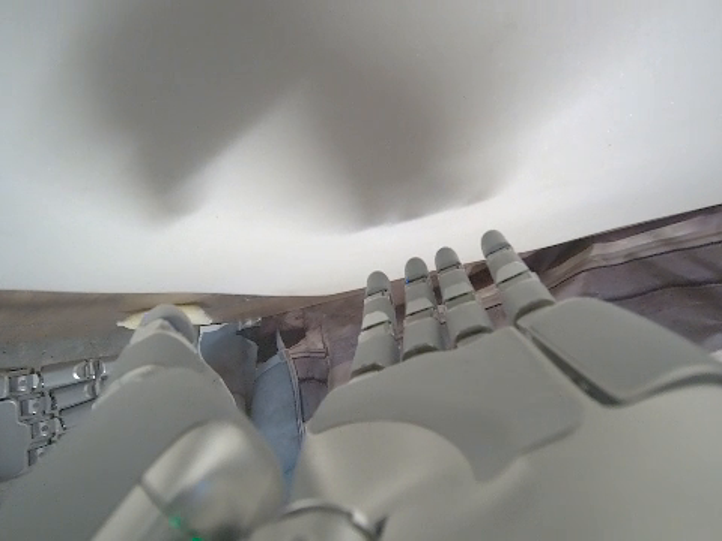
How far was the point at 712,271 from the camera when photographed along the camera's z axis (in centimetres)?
39.3

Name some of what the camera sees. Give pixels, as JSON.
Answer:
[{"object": "white foam", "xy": [412, 90]}]

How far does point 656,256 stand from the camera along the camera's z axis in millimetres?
437

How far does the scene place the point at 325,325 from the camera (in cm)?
78.9

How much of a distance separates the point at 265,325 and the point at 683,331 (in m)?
0.885

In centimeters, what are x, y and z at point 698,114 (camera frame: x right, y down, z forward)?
(15.1, -6.4, 13.9)

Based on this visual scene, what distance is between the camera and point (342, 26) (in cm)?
8.2

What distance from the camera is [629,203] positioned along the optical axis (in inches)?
10.65

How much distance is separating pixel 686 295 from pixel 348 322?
561mm

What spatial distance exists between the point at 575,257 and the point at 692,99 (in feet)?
1.376

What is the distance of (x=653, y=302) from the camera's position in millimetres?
429

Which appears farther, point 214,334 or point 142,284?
point 214,334

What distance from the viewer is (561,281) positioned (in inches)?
19.31

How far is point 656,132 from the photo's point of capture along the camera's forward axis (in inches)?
5.90

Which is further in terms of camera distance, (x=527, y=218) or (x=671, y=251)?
(x=671, y=251)

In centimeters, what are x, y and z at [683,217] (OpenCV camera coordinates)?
(43.0, -6.5, 41.2)

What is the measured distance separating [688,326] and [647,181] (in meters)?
0.312
